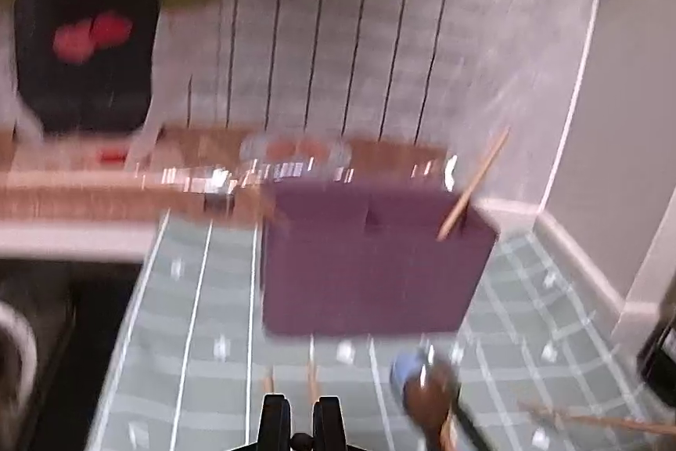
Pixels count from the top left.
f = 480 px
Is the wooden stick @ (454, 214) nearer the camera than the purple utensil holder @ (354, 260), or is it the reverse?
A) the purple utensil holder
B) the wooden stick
A) the purple utensil holder
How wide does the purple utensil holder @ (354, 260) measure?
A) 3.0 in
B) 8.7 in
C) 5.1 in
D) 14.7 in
C) 5.1 in
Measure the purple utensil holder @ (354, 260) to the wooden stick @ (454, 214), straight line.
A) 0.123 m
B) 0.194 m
A) 0.123 m
